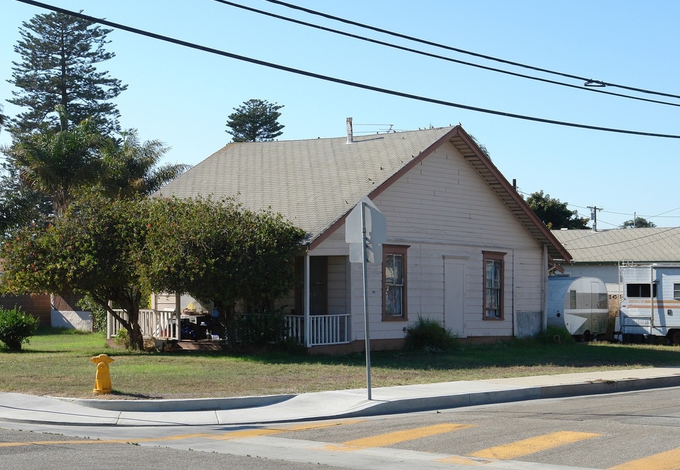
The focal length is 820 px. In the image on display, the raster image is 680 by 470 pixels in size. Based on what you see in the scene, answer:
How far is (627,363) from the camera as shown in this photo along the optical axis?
68.9 ft

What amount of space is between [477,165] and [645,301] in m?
8.51

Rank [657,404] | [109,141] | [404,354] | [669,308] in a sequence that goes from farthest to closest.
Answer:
[109,141], [669,308], [404,354], [657,404]

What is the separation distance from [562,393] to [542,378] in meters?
1.36

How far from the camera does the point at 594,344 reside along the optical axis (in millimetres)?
28239

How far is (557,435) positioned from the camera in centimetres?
1046

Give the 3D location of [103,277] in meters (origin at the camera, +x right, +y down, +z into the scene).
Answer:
(-5.83, 1.06, 20.30)

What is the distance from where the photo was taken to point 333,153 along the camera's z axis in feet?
86.3

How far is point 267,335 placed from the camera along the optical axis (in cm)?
2059

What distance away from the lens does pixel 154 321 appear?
24.0 meters

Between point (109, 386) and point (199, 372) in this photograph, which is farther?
point (199, 372)

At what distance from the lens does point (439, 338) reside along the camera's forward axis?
2326 cm

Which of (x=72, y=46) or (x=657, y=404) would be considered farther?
(x=72, y=46)

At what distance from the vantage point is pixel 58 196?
117 ft

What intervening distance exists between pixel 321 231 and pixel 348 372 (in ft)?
13.8

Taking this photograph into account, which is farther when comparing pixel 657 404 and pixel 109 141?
pixel 109 141

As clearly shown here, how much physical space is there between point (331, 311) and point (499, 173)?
289 inches

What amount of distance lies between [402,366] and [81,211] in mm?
9053

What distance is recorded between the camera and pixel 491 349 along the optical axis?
78.6 feet

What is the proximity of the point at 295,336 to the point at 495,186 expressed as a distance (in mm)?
8943

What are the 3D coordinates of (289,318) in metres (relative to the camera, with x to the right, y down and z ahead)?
(-1.33, 2.17, 21.45)

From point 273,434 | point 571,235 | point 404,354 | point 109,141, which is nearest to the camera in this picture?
point 273,434

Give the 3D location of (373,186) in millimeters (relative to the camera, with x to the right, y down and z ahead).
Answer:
(907, -1320, 22235)
